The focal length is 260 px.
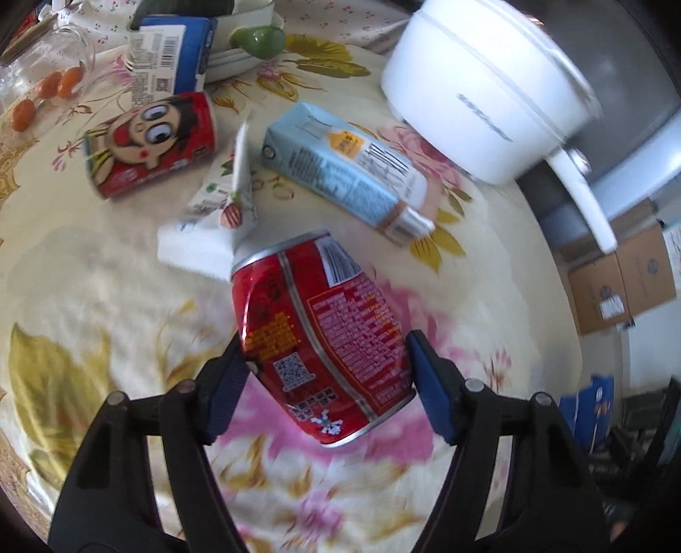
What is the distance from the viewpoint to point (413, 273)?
0.18 metres

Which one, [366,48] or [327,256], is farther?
[366,48]

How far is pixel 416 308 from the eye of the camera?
0.17 m

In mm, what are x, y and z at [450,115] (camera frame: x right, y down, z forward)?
(110, -139, 189)

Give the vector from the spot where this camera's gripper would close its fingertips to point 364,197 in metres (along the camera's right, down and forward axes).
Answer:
(0.022, -0.078, 0.023)

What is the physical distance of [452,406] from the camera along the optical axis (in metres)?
0.06

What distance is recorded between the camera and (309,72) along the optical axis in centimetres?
23.1

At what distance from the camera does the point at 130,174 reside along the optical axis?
113mm

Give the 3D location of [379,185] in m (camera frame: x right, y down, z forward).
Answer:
(0.029, -0.048, 0.146)

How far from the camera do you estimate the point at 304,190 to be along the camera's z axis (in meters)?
0.17

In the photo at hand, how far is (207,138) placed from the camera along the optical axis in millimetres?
133

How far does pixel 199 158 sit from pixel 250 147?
0.136 ft

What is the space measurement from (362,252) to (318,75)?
0.22m

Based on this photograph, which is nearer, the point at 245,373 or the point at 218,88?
the point at 245,373

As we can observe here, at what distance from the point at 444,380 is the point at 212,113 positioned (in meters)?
0.18

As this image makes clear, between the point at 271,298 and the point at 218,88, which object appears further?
the point at 218,88

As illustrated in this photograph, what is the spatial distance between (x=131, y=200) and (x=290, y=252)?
0.13 metres

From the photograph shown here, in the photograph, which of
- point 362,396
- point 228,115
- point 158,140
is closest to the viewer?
point 362,396

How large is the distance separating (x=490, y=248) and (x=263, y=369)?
22.7cm

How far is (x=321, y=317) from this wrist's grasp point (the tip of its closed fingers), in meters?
0.04

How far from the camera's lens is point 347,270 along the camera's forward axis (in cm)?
10.6

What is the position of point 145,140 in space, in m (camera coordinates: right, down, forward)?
(-0.104, -0.072, 0.108)

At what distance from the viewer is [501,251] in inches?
8.82

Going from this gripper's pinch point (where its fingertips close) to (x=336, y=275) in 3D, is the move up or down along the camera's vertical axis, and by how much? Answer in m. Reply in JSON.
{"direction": "up", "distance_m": 0.032}

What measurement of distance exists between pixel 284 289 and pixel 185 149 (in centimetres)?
11.0

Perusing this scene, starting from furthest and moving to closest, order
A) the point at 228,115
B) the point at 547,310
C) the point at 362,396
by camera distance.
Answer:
the point at 547,310 > the point at 228,115 > the point at 362,396

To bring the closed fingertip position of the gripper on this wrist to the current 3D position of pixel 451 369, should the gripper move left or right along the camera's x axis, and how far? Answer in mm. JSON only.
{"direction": "right", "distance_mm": 44}
